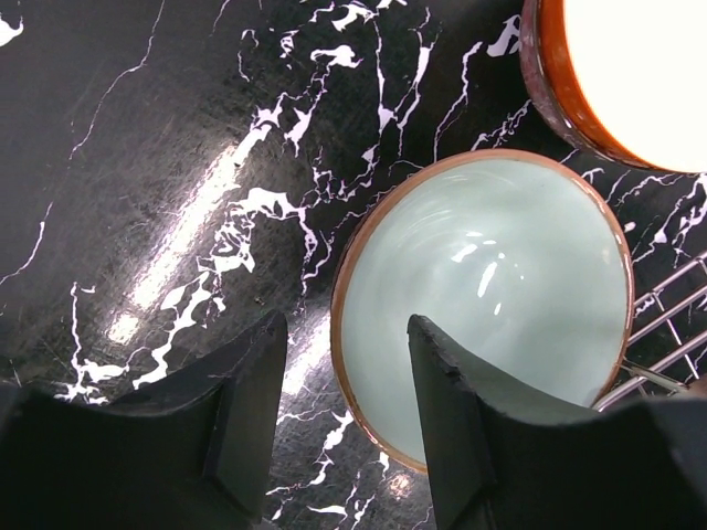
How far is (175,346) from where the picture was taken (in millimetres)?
220

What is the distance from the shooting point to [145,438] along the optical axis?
47mm

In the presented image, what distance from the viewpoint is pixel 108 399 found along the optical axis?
0.22 metres

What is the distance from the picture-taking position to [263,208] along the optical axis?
0.21 m

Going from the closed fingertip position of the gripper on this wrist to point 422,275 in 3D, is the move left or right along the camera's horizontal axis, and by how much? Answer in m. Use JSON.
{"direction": "right", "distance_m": 0.029}

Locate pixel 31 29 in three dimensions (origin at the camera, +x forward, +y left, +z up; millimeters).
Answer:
(187, 142, 105)

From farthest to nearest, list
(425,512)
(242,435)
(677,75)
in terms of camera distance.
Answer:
(425,512)
(677,75)
(242,435)

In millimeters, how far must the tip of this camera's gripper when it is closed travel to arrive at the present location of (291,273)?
80

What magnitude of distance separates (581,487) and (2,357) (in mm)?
259

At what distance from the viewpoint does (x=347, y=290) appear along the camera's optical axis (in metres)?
0.14

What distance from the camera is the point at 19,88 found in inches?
7.49

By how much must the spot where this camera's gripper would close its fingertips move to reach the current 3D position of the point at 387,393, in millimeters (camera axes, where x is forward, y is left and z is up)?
(5, -13, -25)

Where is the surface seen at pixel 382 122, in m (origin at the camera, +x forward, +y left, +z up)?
(0.212, -0.014, 0.073)

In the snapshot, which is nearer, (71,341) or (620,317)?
(620,317)

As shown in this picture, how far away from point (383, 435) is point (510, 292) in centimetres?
8.2

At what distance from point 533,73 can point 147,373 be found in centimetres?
22.8

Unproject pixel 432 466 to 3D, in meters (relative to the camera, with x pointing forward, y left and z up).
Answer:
(0.112, -0.020, -0.052)

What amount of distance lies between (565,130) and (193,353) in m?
0.20

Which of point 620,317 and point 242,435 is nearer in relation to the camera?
point 242,435

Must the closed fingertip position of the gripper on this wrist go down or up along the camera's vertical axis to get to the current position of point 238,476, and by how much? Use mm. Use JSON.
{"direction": "down", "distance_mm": 23}

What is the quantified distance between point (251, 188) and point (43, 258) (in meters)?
0.10

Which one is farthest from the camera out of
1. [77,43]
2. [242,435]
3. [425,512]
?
[425,512]

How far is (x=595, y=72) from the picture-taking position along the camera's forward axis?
0.14m

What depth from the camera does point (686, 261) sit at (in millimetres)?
247

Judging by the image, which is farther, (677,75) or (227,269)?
(227,269)

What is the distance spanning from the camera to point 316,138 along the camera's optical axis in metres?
0.21

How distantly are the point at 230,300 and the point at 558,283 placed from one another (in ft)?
0.50
